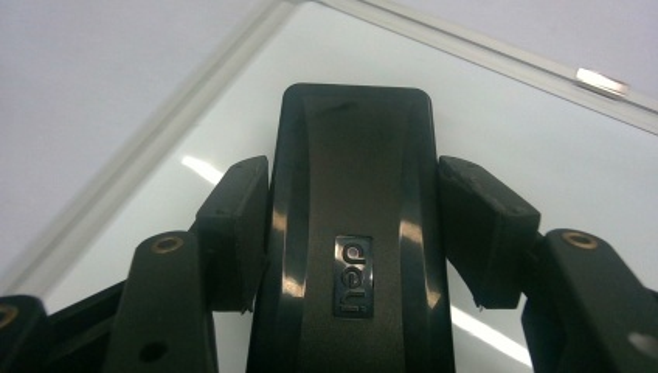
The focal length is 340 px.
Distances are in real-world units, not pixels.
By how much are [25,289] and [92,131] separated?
0.069 m

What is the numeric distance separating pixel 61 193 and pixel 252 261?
0.367 ft

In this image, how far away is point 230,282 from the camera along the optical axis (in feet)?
0.237

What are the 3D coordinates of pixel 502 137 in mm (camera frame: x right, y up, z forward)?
(71, 20, 138)

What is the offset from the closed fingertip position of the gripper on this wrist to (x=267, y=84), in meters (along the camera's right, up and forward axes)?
(-0.036, 0.051, 0.037)

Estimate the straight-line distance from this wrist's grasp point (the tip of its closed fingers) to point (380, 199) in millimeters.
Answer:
24

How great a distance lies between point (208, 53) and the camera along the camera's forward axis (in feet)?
0.560

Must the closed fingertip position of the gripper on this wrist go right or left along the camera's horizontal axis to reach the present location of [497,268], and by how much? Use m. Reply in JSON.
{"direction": "right", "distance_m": 0.028}

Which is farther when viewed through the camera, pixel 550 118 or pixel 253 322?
pixel 550 118

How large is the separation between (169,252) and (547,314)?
73mm

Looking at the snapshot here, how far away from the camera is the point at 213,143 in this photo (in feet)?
0.450

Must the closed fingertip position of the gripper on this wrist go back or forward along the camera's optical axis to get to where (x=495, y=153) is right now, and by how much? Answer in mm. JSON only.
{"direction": "forward", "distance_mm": 23}

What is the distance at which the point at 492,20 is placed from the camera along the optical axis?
0.587 ft

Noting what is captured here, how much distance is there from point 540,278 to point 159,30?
7.89 inches

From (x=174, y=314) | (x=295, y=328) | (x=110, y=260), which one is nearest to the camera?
(x=174, y=314)

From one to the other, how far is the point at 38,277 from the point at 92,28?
0.434 ft

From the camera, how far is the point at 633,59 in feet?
0.549

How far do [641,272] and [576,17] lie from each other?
138 millimetres

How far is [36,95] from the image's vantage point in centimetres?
16.0

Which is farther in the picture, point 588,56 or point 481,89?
point 588,56

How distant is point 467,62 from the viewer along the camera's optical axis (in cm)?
15.4

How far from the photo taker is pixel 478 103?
0.477 ft

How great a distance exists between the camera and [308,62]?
15.4cm

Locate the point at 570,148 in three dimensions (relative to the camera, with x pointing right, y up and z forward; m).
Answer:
(0.099, 0.015, 0.136)

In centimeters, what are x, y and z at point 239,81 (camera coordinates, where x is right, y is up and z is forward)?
(-4.0, 4.7, 15.0)

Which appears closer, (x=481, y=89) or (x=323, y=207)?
(x=323, y=207)

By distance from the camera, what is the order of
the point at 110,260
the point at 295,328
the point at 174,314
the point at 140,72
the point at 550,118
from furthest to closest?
the point at 140,72 → the point at 550,118 → the point at 110,260 → the point at 295,328 → the point at 174,314
